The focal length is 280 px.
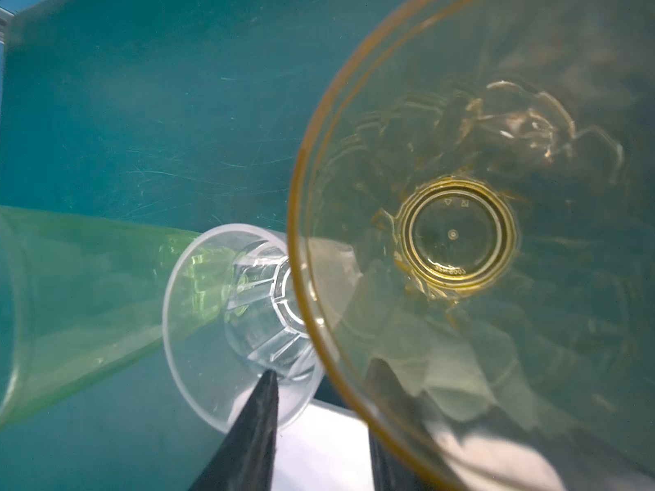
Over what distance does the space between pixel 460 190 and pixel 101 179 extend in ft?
1.095

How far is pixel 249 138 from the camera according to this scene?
0.217m

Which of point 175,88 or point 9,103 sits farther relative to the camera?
point 9,103

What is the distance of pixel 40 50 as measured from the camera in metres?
0.313

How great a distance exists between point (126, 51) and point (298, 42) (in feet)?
0.646

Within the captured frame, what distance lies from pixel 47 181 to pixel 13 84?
0.155 m

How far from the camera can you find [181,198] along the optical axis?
23.9 cm

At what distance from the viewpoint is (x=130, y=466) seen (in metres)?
0.258

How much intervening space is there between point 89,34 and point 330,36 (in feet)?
0.950

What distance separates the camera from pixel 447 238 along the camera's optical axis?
17.0 cm

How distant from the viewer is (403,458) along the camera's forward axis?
64 millimetres

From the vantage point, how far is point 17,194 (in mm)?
324

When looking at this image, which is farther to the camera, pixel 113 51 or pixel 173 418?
pixel 113 51

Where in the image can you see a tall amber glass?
(454,233)

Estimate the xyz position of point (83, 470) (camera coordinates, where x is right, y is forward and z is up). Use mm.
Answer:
(-250, 279, -215)

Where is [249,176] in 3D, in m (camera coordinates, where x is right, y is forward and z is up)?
(-0.063, 0.217, 0.052)

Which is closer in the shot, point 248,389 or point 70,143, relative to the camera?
point 248,389

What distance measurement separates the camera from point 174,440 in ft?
0.793
